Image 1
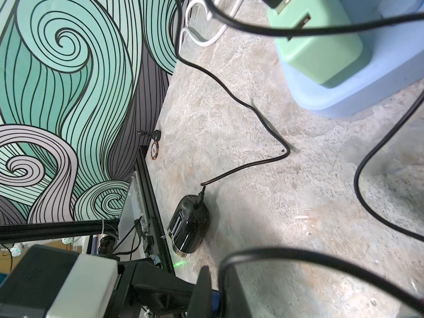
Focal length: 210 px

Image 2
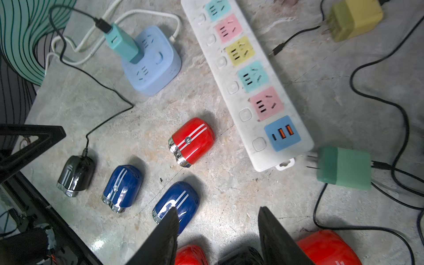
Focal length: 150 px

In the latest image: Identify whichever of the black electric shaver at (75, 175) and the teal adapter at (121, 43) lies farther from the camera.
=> The farther one is the black electric shaver.
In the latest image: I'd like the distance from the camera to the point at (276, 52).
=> Around 23.4 centimetres.
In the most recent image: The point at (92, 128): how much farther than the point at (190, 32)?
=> by 4.5 centimetres
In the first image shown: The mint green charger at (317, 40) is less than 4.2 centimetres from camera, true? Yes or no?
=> no
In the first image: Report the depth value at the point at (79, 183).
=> That's 54.9 centimetres.
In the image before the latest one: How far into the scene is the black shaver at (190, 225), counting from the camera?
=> 25.9 centimetres, roughly.
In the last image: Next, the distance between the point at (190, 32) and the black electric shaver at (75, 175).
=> About 33.8 centimetres.
